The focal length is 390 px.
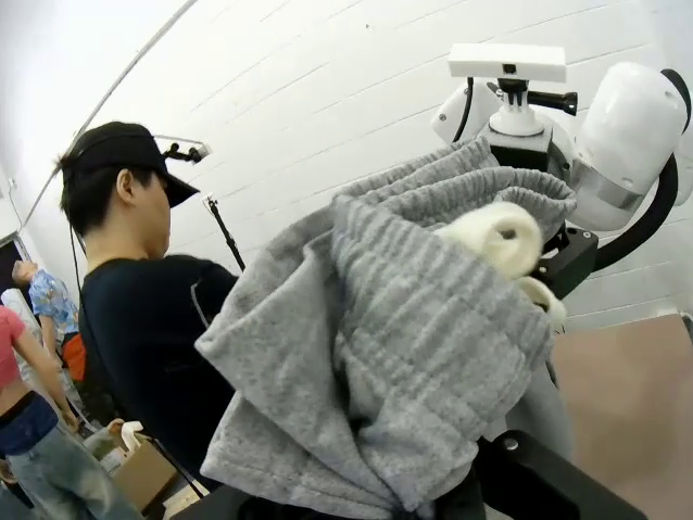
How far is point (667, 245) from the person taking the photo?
4.559 feet

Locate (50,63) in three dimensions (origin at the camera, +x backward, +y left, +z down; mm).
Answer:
(-2430, 2605, -1748)

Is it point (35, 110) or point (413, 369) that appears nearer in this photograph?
point (413, 369)

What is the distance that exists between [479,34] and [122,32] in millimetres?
2223

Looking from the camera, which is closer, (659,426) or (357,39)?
(659,426)

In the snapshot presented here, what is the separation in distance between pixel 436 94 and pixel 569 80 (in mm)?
596

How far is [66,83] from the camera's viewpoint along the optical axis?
8.023 ft

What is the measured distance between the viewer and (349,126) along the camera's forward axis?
5.945ft

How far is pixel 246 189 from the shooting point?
220.8 centimetres

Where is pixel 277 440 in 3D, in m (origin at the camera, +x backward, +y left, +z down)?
(-0.082, 0.016, 0.041)

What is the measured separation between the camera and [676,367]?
0.53m

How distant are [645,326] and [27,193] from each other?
5.40 metres

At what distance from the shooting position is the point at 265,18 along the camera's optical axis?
5.623 feet

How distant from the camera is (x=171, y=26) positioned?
75.05 inches

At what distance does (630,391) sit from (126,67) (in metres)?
2.99

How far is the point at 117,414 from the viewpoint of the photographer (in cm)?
263.2

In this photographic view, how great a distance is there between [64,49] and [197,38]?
1583mm

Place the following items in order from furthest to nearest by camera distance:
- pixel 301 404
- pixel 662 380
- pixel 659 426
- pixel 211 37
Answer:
pixel 211 37, pixel 662 380, pixel 659 426, pixel 301 404

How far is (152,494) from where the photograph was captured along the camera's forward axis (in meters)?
1.89

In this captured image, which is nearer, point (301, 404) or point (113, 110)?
point (301, 404)

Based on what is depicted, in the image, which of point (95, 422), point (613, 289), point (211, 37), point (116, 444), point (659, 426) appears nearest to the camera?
point (659, 426)

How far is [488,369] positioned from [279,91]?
80.00 inches

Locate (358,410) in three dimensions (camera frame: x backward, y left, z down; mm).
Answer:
(-85, -3, 35)
